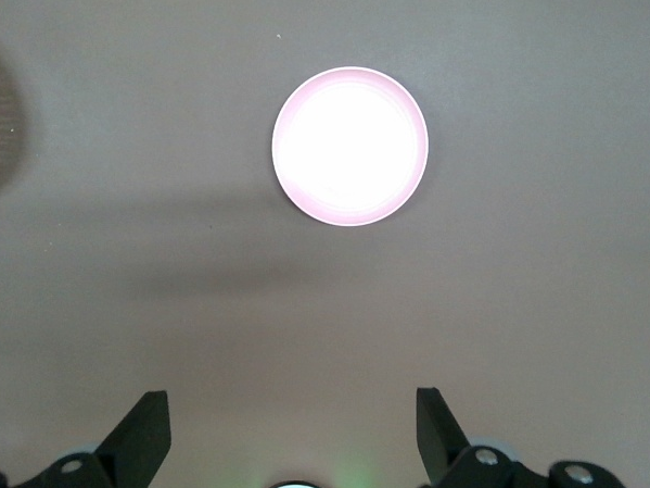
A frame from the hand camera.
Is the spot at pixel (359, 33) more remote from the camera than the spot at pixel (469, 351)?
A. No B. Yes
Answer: A.
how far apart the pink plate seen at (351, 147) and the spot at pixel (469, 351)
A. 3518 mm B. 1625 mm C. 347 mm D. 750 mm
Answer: C.
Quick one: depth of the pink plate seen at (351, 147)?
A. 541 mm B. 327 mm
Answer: A.
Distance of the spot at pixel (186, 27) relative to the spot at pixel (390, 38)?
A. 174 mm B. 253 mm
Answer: B.
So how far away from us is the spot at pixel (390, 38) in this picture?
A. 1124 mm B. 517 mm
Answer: B.
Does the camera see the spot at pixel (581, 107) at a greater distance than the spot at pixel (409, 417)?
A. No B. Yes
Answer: A.
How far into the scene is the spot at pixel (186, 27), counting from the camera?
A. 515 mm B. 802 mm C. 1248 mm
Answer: A.
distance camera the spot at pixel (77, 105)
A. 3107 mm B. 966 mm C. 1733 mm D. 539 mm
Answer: D.
